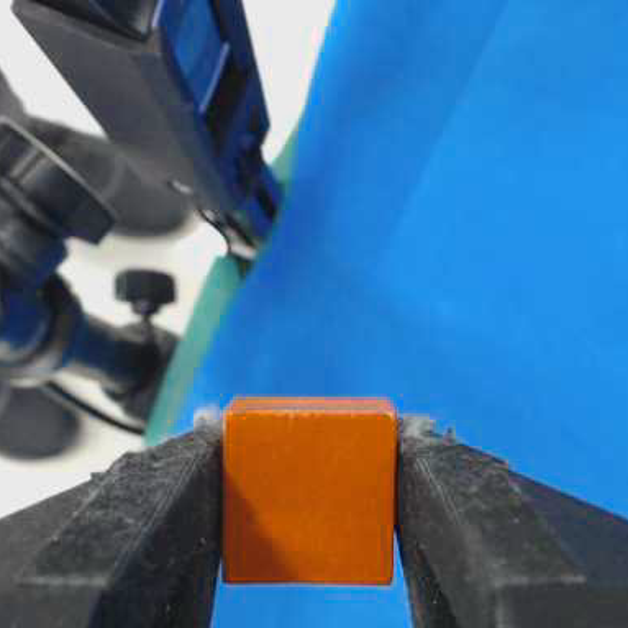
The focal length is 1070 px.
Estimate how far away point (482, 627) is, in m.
0.10
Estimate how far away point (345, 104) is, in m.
0.43
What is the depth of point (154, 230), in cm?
120.7
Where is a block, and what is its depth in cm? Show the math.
Position in the image: (310, 489)
Opposite edges: (223, 491), (397, 491)
Apparent span = 397 - 223 = 174 px
Actual span: about 2.3 cm
Distance from the camera = focal length * actual span / apparent span = 1070 * 2.3 / 174 = 14.1 cm
